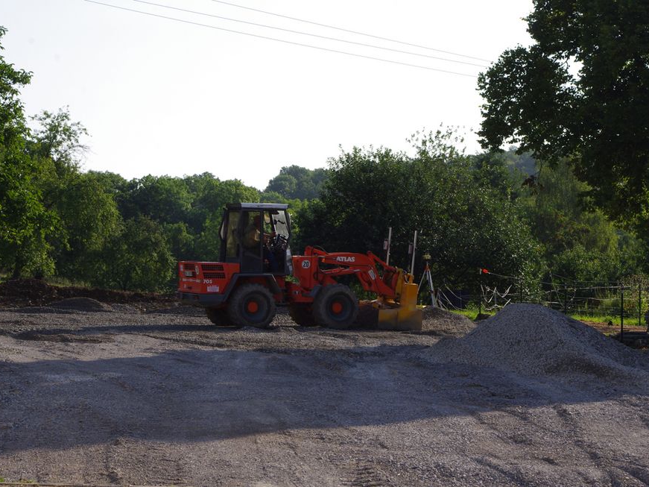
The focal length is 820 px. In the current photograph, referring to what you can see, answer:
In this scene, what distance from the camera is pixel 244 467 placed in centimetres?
712

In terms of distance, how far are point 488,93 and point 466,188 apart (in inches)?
631

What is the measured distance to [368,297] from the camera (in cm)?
2972

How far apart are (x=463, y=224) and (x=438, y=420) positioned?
89.7 feet

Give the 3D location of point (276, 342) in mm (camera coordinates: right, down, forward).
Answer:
(-973, 2022, 16685)

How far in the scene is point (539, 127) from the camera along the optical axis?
68.9 ft

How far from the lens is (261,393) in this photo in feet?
35.5

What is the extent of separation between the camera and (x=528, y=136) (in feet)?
70.8

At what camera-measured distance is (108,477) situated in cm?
676

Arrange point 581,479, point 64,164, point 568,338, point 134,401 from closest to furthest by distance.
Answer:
point 581,479
point 134,401
point 568,338
point 64,164

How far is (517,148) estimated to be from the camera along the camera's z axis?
22.5m

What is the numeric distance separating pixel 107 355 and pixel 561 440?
26.8 ft

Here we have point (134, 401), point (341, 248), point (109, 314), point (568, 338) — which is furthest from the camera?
point (341, 248)

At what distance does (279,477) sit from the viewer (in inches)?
271

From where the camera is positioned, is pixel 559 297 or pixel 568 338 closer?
pixel 568 338

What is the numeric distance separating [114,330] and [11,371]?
6.79 metres

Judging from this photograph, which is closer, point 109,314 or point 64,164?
point 109,314

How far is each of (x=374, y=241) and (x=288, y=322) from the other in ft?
39.0

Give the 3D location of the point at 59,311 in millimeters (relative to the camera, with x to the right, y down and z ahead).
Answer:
(-7125, 1827, 22012)

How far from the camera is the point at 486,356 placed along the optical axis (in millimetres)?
14633

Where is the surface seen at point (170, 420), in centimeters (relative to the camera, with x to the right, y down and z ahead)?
(-170, 195, 903)

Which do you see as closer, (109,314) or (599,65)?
(599,65)

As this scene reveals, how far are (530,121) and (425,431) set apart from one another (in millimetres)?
14259
